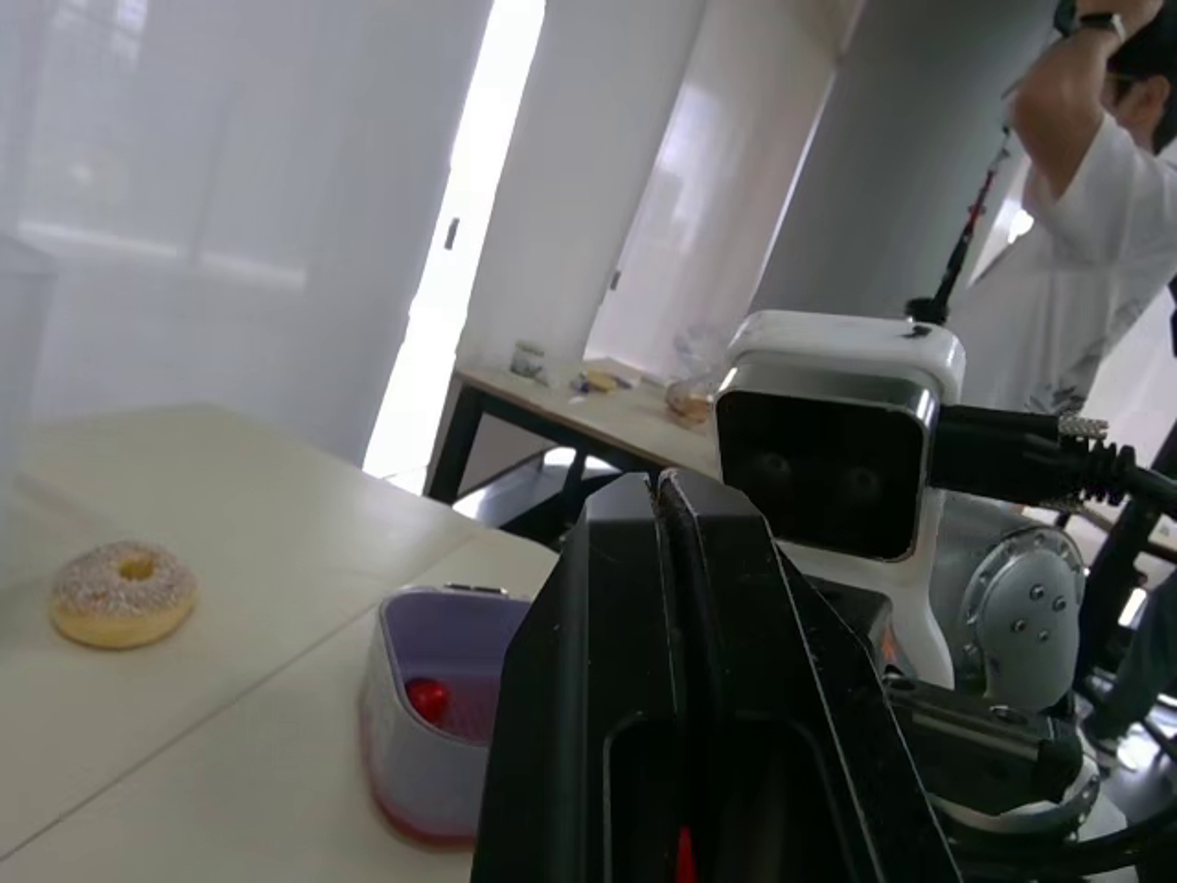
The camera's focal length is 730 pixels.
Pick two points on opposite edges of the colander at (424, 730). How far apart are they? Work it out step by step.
True size ~ 15.5 cm
Endpoints: (401, 834), (458, 585)
Size in the image = sqrt((458 - 401)**2 + (834 - 585)**2) = 255 px
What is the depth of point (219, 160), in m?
0.894
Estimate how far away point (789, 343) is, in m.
0.146
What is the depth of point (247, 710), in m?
0.415
